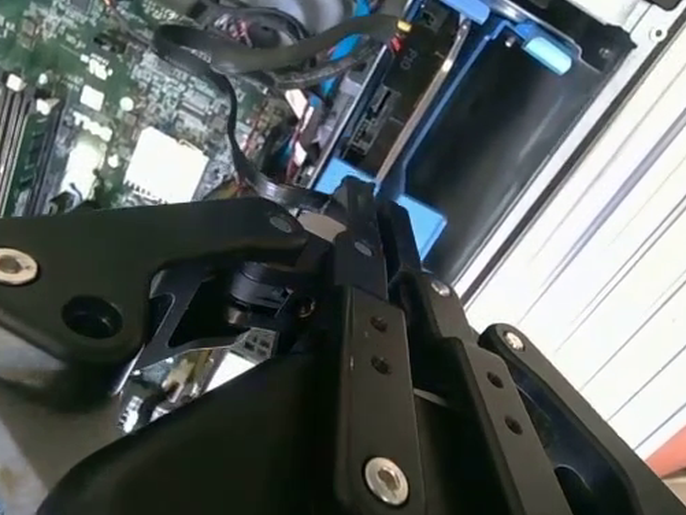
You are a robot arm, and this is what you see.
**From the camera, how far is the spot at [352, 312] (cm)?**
About 9.3 cm

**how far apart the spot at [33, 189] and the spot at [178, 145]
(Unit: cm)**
About 10.9 cm

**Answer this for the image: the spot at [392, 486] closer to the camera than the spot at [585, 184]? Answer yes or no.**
Yes

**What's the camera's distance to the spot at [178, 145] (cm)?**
About 34.2 cm

